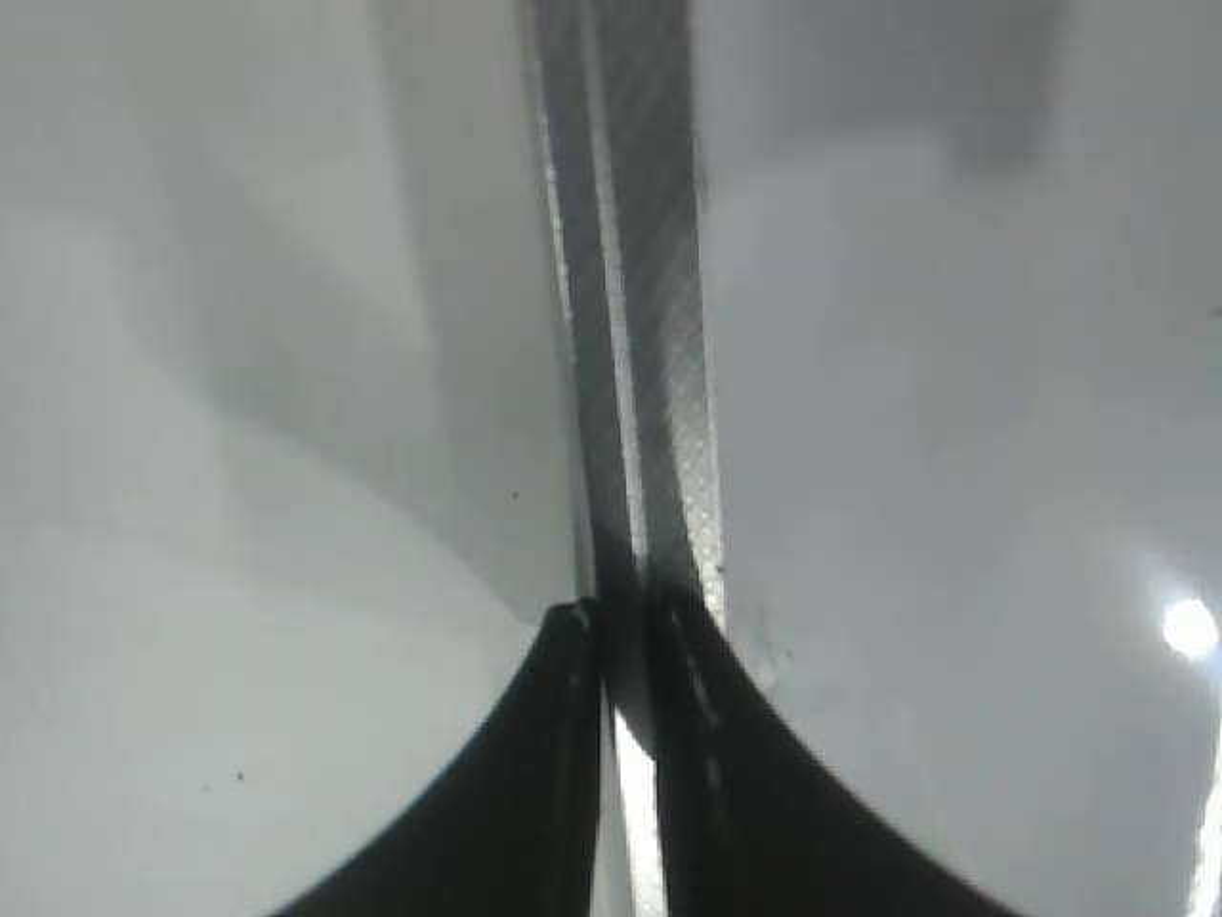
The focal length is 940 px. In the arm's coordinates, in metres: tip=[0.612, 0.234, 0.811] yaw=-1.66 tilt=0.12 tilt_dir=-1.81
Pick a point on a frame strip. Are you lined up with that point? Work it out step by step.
Frame strip: at (650, 287)
Going straight down, the gripper lands at: (616, 623)
Gap right in the image ≈ 0.004 m
Gap up in the image ≈ 0.050 m
Image right, in the arm's axes = (cos(yaw), sin(yaw)) = (cos(-1.66), sin(-1.66)) = (-0.089, -0.996)
Image up, in the arm's axes = (-sin(yaw), cos(yaw)) = (0.996, -0.089)
Move = gap right * image right + gap up * image up = 0.004 * (-0.089, -0.996) + 0.050 * (0.996, -0.089) = (0.049, -0.008) m
New position = tip + move = (0.612, 0.234) + (0.049, -0.008) = (0.661, 0.226) m
Length of the move = sqrt(0.049^2 + (-0.008)^2) = 0.050 m
Lined up (within 0.02 m)? 0.050 >= 0.02, so no
